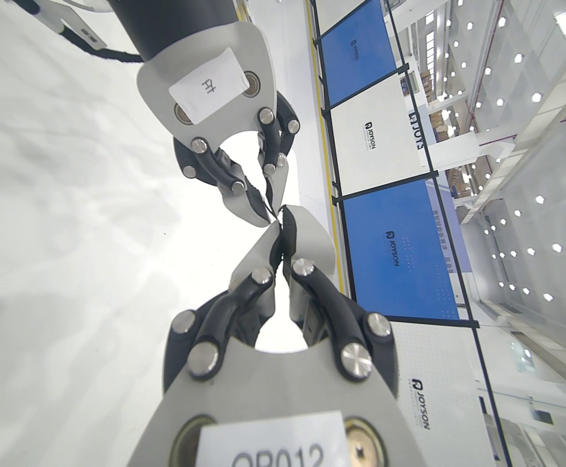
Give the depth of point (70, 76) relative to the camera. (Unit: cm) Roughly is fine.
22 centimeters or so.
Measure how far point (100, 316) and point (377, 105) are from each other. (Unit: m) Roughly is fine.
Around 2.48 meters, point to point.
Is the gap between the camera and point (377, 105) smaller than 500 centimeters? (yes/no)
yes
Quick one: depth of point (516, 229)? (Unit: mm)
That's 4041 millimeters.
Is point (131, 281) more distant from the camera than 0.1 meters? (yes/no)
yes
